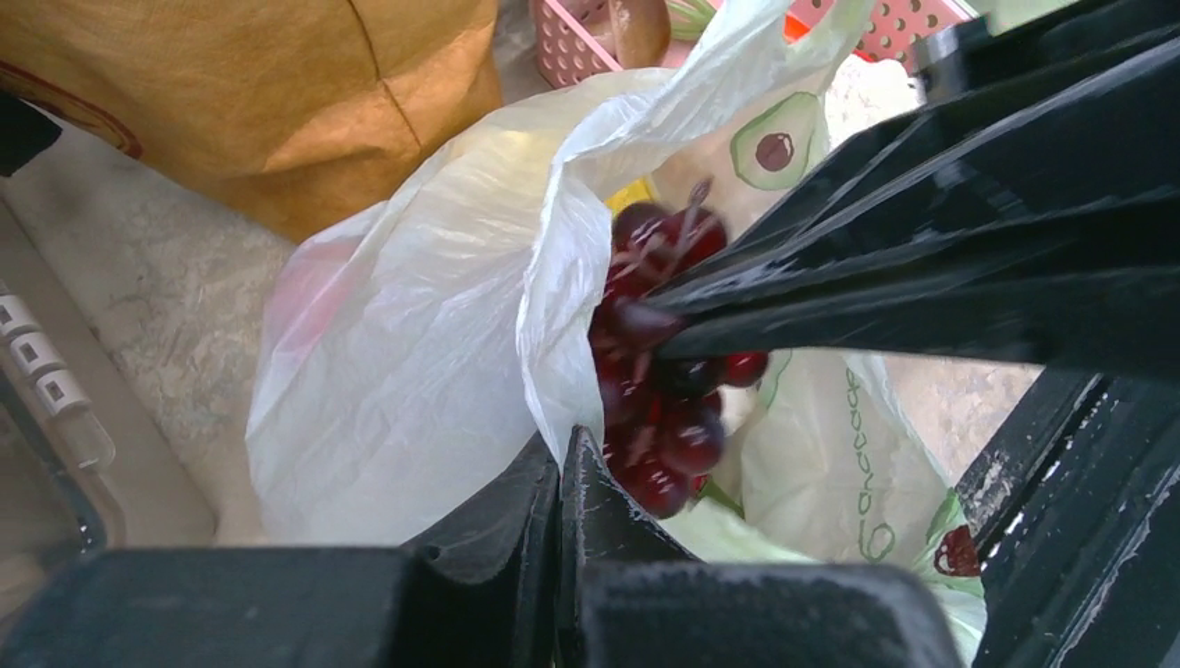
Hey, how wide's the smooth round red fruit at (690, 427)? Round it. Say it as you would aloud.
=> two centimetres
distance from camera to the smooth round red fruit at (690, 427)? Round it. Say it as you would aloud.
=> sixteen centimetres
